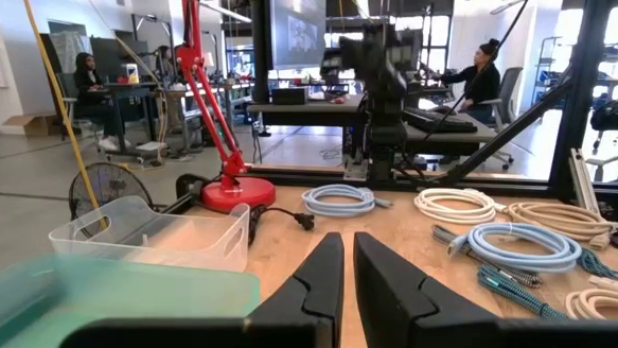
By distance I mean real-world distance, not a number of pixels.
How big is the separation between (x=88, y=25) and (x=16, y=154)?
2.199 meters

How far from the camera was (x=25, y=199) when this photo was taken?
3.359 m

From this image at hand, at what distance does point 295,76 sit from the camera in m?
1.245

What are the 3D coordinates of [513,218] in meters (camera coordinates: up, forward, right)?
(-0.076, 0.581, 0.353)

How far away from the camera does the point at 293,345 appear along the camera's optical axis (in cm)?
3.5

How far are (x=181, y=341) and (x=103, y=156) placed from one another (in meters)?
5.647

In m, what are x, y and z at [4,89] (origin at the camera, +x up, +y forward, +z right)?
(1.430, 5.894, -5.172)

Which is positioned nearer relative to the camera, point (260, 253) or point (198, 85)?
point (260, 253)

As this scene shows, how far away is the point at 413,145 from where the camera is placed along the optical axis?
0.831 m

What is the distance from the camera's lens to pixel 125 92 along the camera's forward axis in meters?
4.818

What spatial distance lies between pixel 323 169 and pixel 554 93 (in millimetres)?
498

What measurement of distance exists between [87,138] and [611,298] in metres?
6.291

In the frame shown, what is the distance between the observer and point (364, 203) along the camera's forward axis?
2.084ft

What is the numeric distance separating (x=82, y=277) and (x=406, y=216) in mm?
485

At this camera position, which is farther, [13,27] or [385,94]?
[13,27]

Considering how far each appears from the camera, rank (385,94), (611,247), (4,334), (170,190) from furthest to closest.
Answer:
(170,190), (385,94), (611,247), (4,334)

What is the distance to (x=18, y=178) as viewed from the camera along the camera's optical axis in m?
3.925

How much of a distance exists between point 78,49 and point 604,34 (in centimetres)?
548.9

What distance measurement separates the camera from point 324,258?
85 mm

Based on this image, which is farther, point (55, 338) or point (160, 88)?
point (160, 88)

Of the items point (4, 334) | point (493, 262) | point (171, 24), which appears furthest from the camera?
point (171, 24)

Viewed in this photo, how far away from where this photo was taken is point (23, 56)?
588.8 cm

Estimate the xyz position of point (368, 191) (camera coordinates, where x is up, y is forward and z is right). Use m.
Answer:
(-0.037, 0.719, 0.125)
